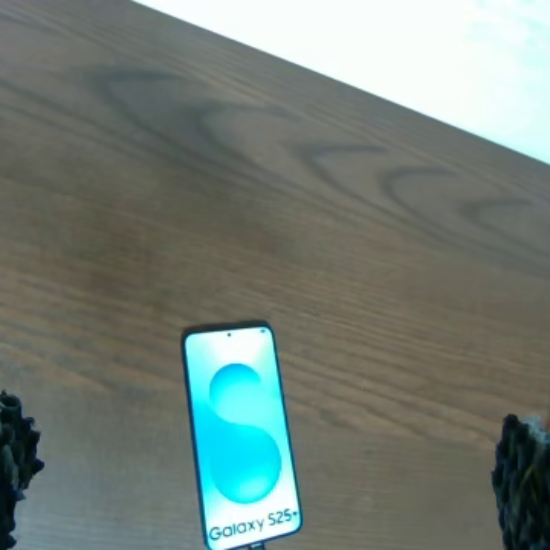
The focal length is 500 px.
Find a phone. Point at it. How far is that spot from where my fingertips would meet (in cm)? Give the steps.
Where the fingertips would meet: pixel (263, 451), depth ≈ 9.5 cm
Phone: pixel (239, 419), depth ≈ 37.7 cm
Ahead = object depth - fingertip depth = 37.7 - 9.5 = 28.2 cm
Right of the fingertips ≈ -2.2 cm
Down from the fingertips ≈ 7.5 cm
Distance = √(ahead² + right² + down²) = √(28.2² + (-2.2)² + 7.5²) = 29.3 cm
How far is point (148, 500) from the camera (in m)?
0.344
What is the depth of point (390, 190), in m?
0.508
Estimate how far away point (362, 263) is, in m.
0.468
